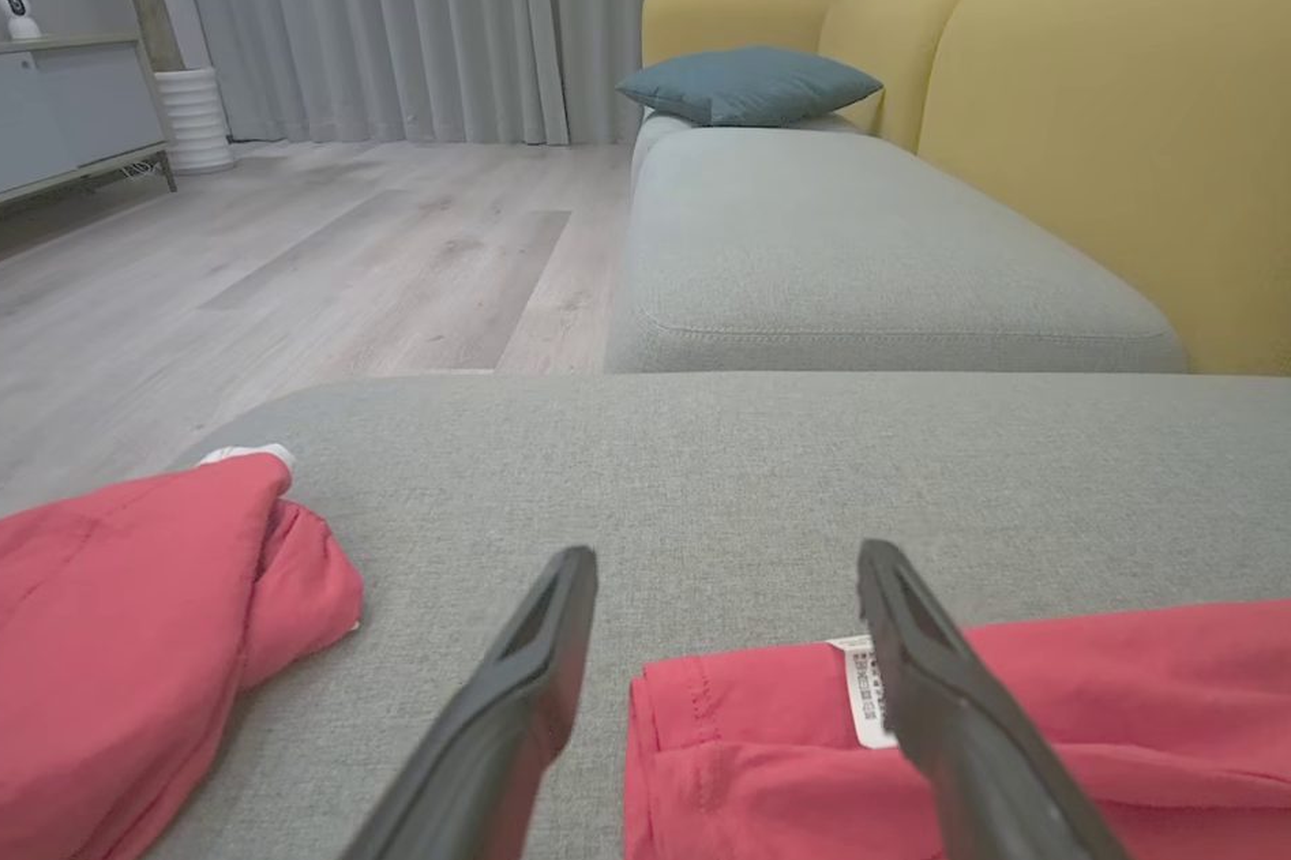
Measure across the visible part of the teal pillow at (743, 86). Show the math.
Physical span ≈ 65.4 cm
Edge pixels: (618, 86), (881, 86)
Span in the image = 881 - 618 = 263 px
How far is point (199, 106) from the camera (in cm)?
249.1
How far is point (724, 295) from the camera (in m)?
0.61
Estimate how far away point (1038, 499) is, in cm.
30.2
